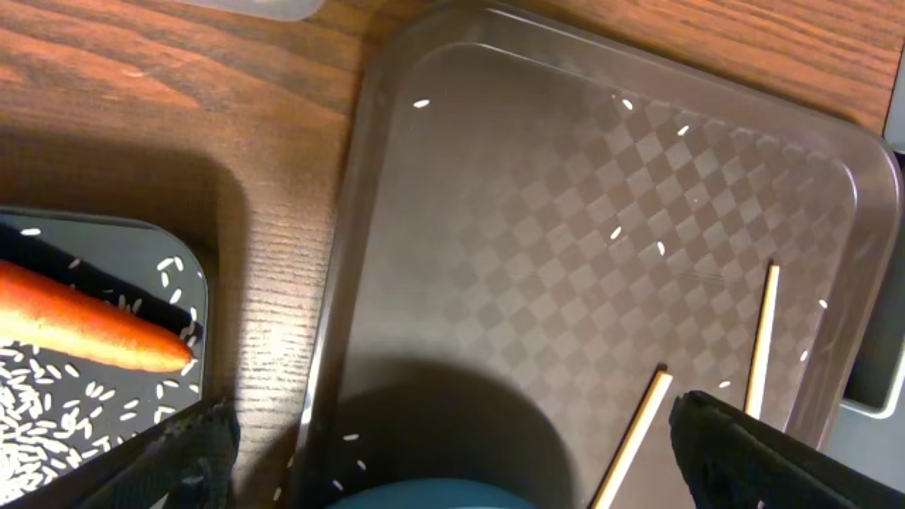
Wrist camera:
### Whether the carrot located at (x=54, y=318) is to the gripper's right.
no

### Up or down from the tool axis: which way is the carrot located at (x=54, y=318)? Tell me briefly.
Go down.

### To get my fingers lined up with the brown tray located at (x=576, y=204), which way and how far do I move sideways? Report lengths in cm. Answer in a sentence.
In the left-right direction, the brown tray located at (x=576, y=204) is displaced from the claw by 6.0 centimetres to the right.

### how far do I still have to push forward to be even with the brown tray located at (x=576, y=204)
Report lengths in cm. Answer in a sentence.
Along the tool axis, the brown tray located at (x=576, y=204) sits beyond the tool tip by 14.4 centimetres.

